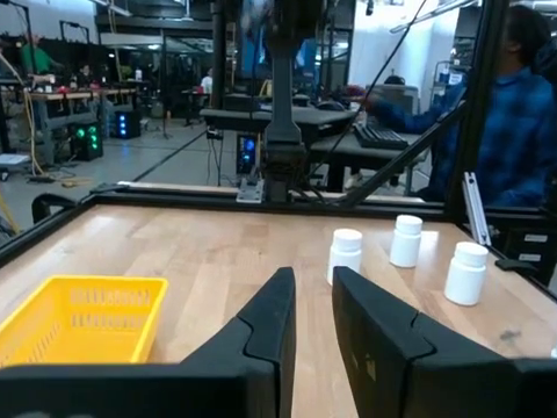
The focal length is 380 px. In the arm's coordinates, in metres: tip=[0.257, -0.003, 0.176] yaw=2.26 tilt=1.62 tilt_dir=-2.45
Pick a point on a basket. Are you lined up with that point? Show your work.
Basket: at (85, 321)
Where the gripper would land, going straight down: below the image
Gap right in the image ≈ -0.188 m
Gap up in the image ≈ 0.218 m
Image right, in the arm's axes = (cos(yaw), sin(yaw)) = (cos(2.26), sin(2.26)) = (-0.636, 0.772)
Image up, in the arm's axes = (-sin(yaw), cos(yaw)) = (-0.772, -0.636)
Move = gap right × image right + gap up × image up = -0.188 × (-0.636, 0.772) + 0.218 × (-0.772, -0.636) = (-0.049, -0.284) m
Goal = tip + move = (0.257, -0.003) + (-0.049, -0.284) = (0.208, -0.287) m
Distance to move = √((-0.049)² + (-0.284)²) = 0.288 m
Lined up (within 0.02 m)? 0.288 ≥ 0.02, so no
